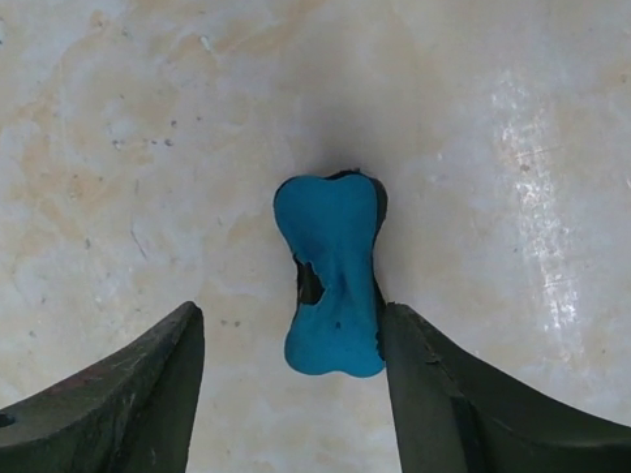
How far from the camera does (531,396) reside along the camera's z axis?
0.283 feet

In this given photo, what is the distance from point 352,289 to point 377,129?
0.06 metres

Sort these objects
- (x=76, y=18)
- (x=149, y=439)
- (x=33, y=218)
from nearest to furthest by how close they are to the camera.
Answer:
(x=149, y=439) → (x=76, y=18) → (x=33, y=218)

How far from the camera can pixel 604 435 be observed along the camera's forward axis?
64 mm

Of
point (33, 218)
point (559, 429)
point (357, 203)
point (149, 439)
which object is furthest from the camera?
point (33, 218)

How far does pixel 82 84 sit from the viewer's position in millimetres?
218

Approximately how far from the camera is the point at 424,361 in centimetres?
10.1

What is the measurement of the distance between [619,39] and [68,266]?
0.744ft

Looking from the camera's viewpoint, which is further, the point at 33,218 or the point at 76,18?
the point at 33,218

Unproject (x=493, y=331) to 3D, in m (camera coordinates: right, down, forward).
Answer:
(0.069, 0.037, 0.217)

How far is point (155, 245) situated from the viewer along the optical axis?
0.756 ft

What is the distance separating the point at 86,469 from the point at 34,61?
0.20m

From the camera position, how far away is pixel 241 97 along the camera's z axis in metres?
0.21

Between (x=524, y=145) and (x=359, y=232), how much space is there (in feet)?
0.22

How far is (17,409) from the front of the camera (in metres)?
0.08

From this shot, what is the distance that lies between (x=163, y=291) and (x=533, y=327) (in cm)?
14.8

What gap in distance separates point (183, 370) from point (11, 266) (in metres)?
0.16

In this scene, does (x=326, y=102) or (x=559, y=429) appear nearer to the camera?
(x=559, y=429)

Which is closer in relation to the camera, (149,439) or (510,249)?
(149,439)

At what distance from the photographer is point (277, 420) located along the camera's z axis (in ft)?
0.80

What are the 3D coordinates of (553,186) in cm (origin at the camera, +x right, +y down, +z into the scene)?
(8.5, -1.8, 20.2)

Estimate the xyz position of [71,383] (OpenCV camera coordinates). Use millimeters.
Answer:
(-40, 24, 91)

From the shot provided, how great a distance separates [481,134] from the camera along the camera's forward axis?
20.1cm
